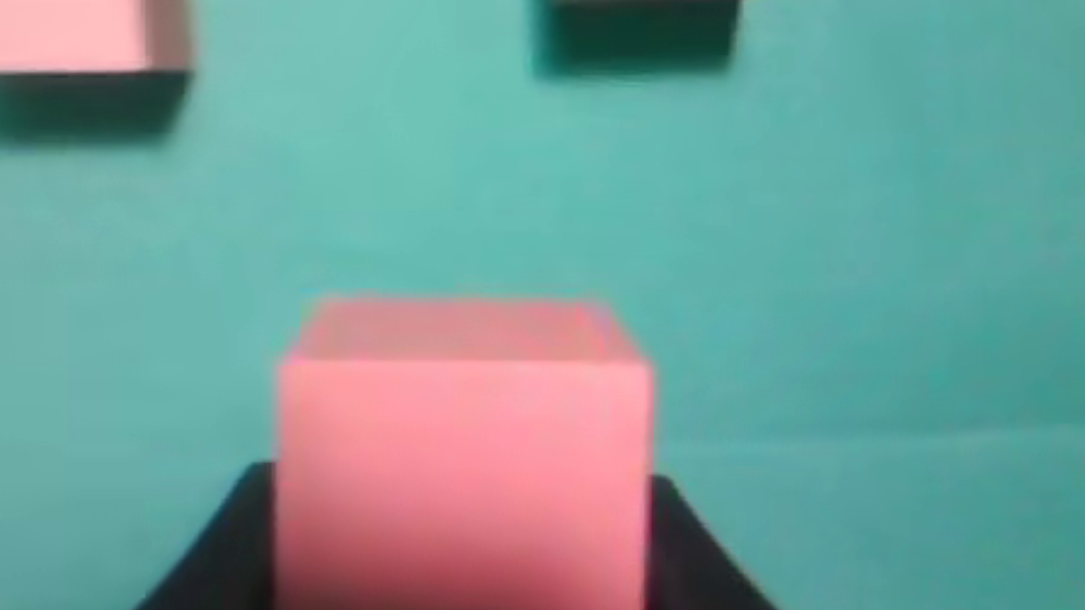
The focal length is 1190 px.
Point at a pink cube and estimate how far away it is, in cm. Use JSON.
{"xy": [463, 461], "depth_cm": 9.4}
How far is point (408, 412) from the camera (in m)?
0.094
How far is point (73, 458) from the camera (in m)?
0.196
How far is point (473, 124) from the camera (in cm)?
18.5
